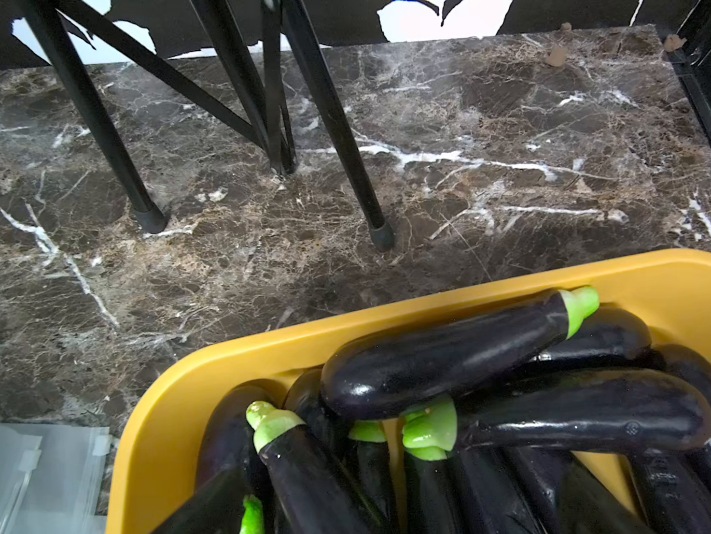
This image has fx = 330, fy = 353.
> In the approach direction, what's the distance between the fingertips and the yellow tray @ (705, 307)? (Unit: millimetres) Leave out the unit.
115
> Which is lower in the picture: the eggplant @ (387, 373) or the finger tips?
The finger tips.
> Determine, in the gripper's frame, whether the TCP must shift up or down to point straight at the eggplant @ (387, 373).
down
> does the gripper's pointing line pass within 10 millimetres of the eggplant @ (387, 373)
No.
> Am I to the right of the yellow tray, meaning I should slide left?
No.
